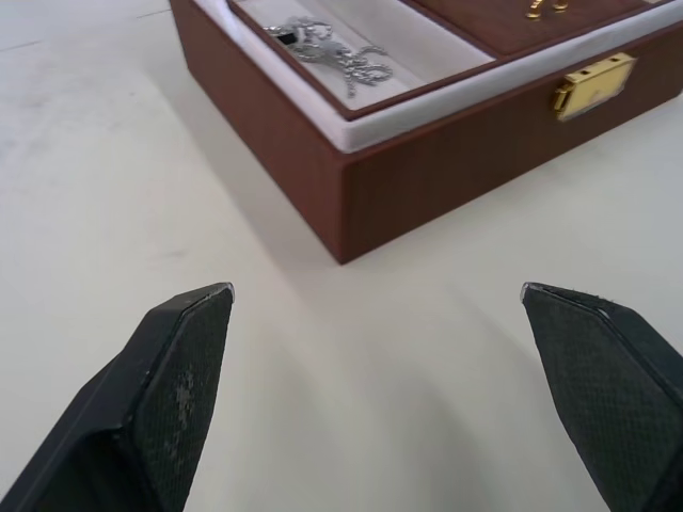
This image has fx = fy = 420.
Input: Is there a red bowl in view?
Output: Nope
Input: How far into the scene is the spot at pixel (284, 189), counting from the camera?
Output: About 17.3 cm
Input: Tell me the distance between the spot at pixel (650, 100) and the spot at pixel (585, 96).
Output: About 8.6 cm
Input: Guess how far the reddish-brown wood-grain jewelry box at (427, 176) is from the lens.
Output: About 14.6 cm
